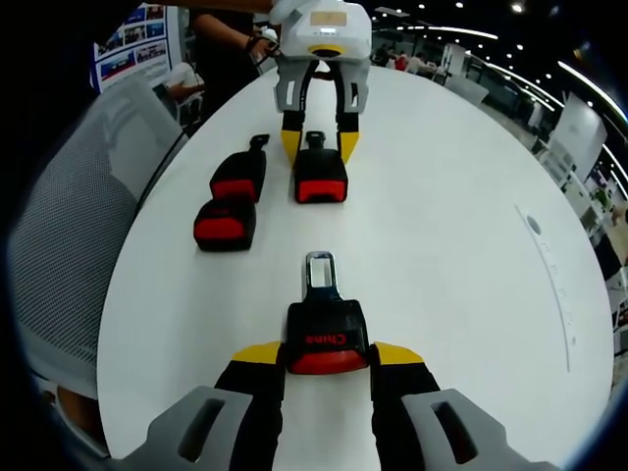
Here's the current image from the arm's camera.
### Is the point at [198, 164] less than 60 centimeters away from where the picture was taken?
yes

### Give me the range from the camera to the point at [476, 272]. [centimeters] Number only.
16.8

### So how far away from us is the point at [467, 237] in this picture (centimeters)? Number only.
19.2

### Depth reading at the point at [164, 179] (centimeters)? Number only.
23.3

### Estimate the camera's range to the point at [478, 291]. [centimeters] Number only.
15.6

### Estimate, in the real 3D scene, the distance from the point at [255, 283] to the point at [198, 164]. [centimeters] Number only.
21.3

### how far apart the point at [164, 179] and the point at [305, 77]
[centimeters] Number only.
23.8

